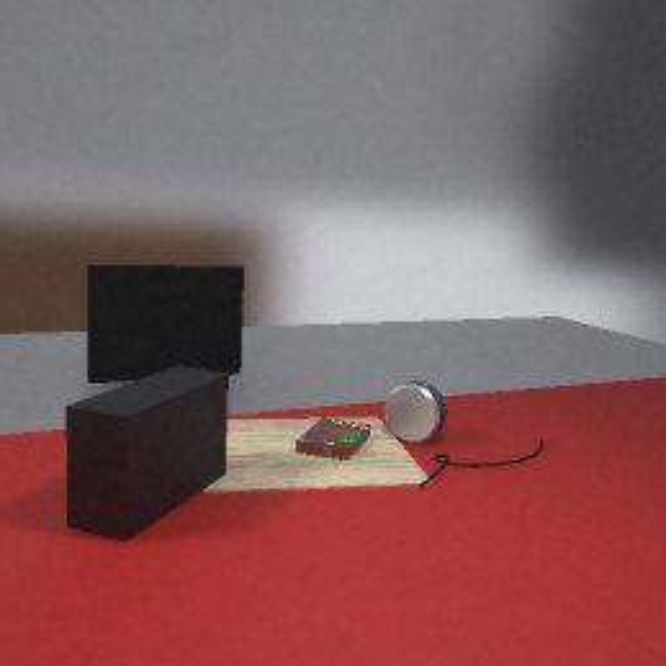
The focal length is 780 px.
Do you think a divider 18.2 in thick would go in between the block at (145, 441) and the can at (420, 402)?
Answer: no
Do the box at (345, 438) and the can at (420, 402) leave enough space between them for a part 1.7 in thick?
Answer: no
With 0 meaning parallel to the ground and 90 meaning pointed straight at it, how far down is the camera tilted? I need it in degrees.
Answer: 11°
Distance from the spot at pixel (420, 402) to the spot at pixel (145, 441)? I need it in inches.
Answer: 16.9 in
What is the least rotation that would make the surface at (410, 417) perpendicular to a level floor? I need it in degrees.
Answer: 0°
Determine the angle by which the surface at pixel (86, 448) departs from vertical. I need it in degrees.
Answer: 0°
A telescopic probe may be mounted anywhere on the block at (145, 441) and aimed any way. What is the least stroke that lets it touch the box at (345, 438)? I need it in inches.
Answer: 4.7 in
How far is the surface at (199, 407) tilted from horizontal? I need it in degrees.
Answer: 90°
